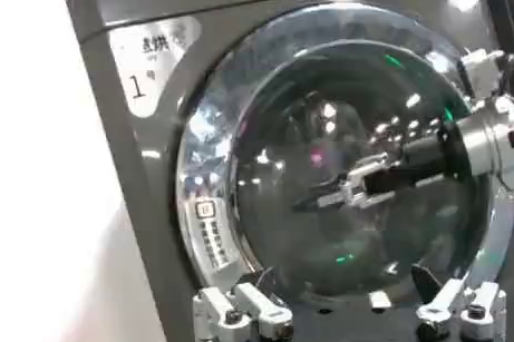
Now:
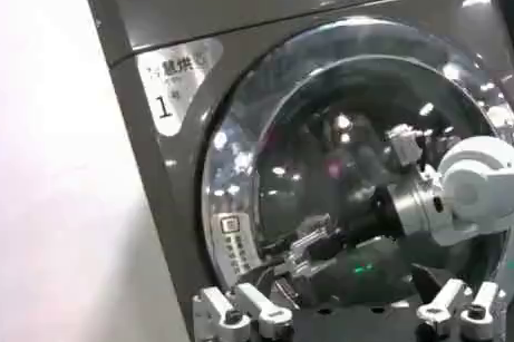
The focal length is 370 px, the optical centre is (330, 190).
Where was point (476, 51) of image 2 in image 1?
[462, 42]
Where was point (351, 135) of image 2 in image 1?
[336, 124]
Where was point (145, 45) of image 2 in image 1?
[118, 20]
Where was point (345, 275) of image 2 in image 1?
[327, 267]
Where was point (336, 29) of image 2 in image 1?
[320, 12]
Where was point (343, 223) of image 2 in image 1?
moved
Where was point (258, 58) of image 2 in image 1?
[238, 39]
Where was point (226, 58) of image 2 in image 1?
[205, 38]
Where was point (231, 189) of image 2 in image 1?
[207, 174]
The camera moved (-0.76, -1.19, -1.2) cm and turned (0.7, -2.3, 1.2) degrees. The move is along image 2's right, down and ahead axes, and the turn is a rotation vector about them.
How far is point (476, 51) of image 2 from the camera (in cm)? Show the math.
Same point in image 1: (462, 42)
Lens distortion: small
Without the rotation = (462, 42) rotated by (-0.7, 2.3, -1.2) degrees = (475, 42)
Shift in y = 42 - 51 = -9 px, too small to triangulate
Estimated depth ~ 66.6 cm
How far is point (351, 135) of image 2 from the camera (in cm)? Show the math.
Same point in image 1: (336, 124)
Lens distortion: small
Without the rotation = (336, 124) rotated by (-0.7, 2.3, -1.2) degrees = (350, 128)
Shift in y = 128 - 135 = -7 px, too small to triangulate
Estimated depth ~ 57.8 cm
